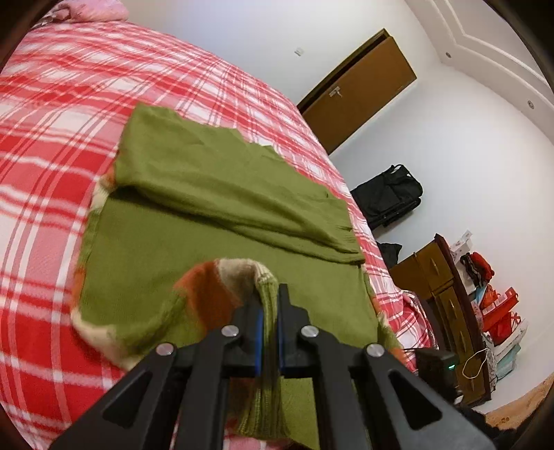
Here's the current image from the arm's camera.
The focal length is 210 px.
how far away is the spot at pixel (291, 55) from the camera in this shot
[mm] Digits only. 1597
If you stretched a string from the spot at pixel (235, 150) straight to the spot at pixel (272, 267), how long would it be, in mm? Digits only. 193
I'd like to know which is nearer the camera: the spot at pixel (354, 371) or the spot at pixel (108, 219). spot at pixel (354, 371)
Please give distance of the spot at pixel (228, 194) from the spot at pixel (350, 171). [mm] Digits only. 2602
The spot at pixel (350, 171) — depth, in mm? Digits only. 2473
